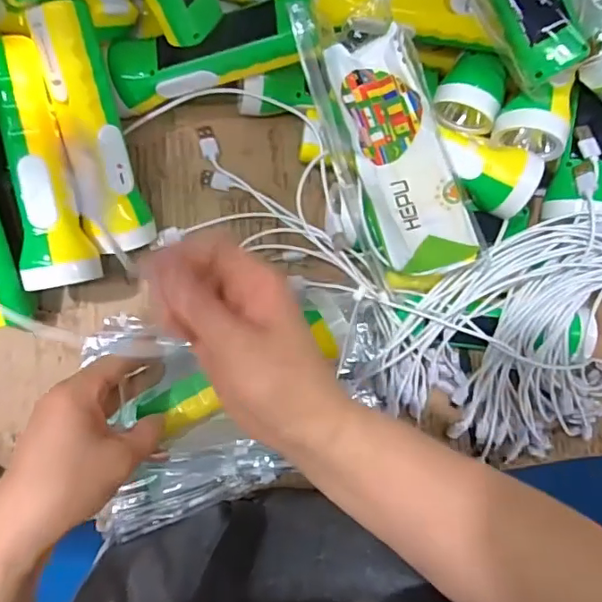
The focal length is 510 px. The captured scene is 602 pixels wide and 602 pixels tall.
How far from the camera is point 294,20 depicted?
338 mm

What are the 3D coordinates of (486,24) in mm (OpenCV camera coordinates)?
(132, -197, 366)

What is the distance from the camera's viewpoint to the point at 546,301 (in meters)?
0.413

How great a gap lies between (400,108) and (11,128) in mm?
258

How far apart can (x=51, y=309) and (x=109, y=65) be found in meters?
0.195

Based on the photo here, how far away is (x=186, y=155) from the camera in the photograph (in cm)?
42.9

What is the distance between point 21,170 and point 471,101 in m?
0.336

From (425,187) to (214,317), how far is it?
0.192 metres

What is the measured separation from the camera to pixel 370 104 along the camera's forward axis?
0.334m

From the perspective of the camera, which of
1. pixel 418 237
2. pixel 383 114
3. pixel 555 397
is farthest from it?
pixel 555 397

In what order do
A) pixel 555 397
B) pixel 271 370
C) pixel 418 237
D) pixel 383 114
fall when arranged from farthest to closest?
pixel 555 397 → pixel 418 237 → pixel 383 114 → pixel 271 370

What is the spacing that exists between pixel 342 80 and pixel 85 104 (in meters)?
0.176

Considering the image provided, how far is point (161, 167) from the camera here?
0.426 meters

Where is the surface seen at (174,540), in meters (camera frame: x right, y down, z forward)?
(-0.088, 0.166, 0.355)

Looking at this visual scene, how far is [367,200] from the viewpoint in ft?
1.233

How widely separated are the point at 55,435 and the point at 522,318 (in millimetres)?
348

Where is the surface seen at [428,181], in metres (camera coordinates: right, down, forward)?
(0.089, -0.083, 0.357)

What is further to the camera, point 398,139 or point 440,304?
point 440,304

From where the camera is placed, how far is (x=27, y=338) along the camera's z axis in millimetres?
406

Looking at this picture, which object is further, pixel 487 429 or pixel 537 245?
pixel 487 429

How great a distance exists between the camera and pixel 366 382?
1.453ft

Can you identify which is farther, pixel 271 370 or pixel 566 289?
pixel 566 289

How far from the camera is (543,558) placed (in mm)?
255
